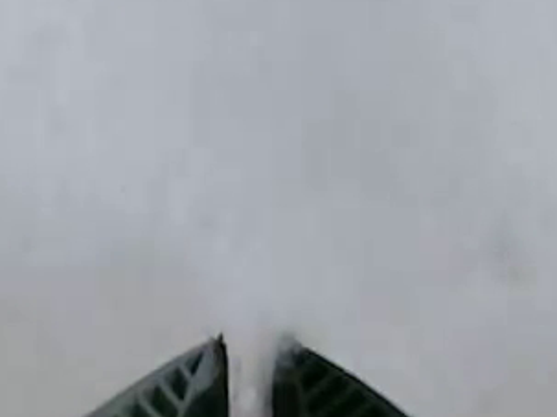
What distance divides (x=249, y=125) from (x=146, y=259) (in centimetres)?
3.4

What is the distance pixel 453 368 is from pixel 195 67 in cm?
7.9

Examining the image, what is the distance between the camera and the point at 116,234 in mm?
163

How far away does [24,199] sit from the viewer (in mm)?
165

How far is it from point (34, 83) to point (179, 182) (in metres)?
0.037

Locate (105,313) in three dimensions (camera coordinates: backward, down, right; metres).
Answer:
(-0.159, 0.020, -0.033)

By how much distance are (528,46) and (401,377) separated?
7.2 centimetres

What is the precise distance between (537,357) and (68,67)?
109 mm

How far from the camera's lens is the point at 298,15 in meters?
0.172

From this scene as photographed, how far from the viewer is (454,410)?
15.5 cm

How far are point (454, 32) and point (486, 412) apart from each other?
7.6 centimetres

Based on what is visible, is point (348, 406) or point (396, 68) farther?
point (396, 68)

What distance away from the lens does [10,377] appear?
15.7cm

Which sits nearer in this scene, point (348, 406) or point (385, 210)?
point (348, 406)

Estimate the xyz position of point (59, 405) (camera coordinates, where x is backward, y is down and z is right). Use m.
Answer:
(-0.156, 0.037, -0.041)

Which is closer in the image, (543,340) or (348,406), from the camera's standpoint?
(348,406)

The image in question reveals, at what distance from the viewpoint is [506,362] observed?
157 mm

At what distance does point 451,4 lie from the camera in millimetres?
172

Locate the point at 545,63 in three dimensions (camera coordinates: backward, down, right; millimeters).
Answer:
(-169, -29, 54)

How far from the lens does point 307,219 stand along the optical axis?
16.3cm

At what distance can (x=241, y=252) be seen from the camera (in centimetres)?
16.2
